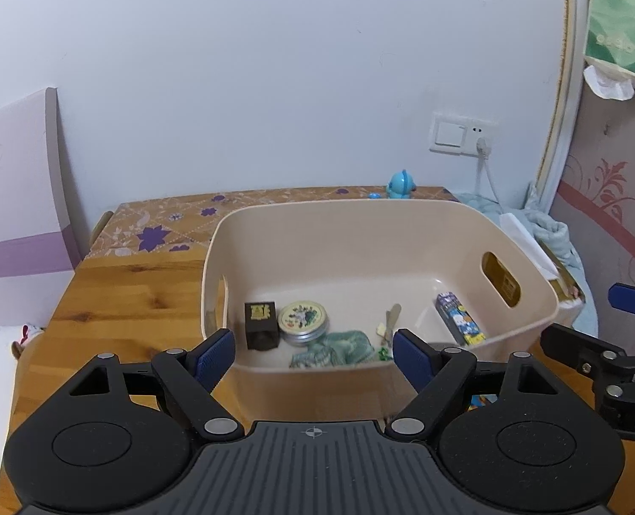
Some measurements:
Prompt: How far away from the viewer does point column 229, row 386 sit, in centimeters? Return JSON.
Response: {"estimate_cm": 28.1}

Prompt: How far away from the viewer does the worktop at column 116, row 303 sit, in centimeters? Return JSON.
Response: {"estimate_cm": 35.9}

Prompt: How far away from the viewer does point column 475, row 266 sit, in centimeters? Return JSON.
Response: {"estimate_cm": 35.5}

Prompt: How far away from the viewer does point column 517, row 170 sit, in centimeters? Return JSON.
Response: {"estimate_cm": 71.4}

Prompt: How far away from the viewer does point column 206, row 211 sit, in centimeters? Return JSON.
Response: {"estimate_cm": 55.6}

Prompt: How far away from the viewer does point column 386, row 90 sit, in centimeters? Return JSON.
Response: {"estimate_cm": 55.7}

